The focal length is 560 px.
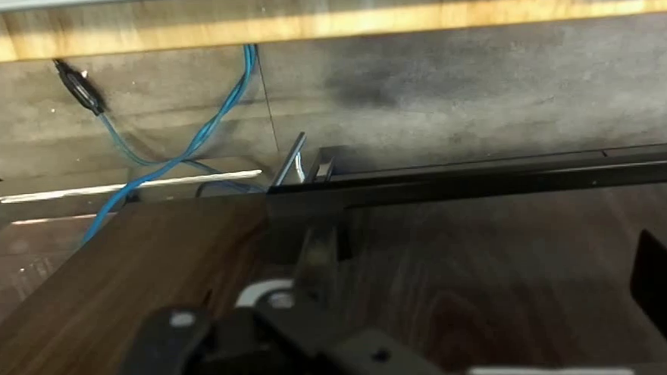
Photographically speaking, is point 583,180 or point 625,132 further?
point 625,132

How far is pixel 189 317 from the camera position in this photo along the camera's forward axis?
0.110m

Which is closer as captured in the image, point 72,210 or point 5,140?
point 72,210

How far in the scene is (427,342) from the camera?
18.1cm

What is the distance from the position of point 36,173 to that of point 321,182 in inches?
41.42

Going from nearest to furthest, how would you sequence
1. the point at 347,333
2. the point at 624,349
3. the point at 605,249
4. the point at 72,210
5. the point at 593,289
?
the point at 347,333
the point at 624,349
the point at 593,289
the point at 605,249
the point at 72,210

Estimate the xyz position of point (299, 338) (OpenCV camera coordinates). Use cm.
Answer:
(-0.6, 2.8, 10.3)

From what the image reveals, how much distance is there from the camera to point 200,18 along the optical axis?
214 mm

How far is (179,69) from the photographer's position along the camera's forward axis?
3.267 feet

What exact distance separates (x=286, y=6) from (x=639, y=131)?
0.896 meters

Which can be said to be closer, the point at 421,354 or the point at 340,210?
the point at 421,354

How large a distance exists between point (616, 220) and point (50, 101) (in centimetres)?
105.7

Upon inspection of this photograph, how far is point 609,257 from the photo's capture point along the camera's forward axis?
20.5 cm

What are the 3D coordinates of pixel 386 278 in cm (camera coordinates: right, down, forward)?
(2.1, 3.6, 21.9)

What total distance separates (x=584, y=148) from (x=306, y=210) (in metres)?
0.846

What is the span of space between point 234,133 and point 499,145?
0.476 m

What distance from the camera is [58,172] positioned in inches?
43.91

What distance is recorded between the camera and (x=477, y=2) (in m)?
0.196

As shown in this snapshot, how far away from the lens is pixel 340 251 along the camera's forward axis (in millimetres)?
236

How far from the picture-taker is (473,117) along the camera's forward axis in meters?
0.951

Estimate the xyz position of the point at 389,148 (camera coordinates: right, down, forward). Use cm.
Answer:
(10.1, -7.1, 99.7)

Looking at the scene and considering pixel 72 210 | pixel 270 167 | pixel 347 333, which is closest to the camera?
pixel 347 333
